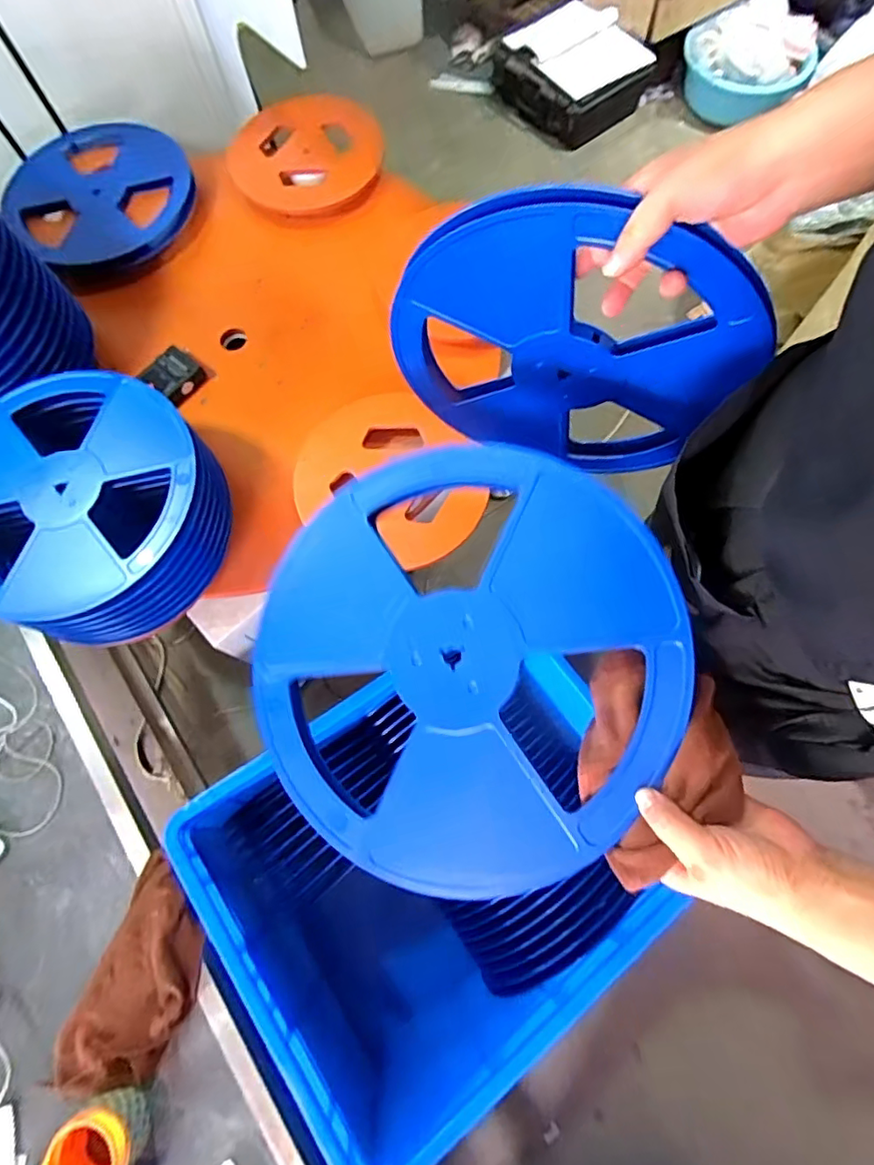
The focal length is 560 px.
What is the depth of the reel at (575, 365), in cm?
49.0
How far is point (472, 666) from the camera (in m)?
0.406
